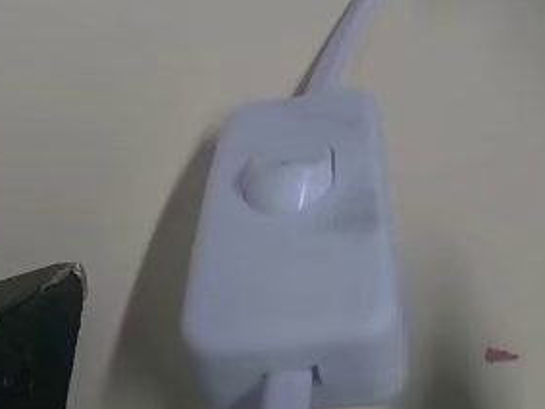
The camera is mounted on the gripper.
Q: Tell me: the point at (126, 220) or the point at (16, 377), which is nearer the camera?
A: The point at (16, 377)
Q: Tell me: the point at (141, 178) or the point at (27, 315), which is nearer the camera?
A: The point at (27, 315)
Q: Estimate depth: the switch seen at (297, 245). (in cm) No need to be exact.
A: Around 9cm
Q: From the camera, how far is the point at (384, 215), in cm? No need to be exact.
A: Around 10cm
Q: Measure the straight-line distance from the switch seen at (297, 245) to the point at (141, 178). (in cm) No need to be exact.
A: Around 4cm
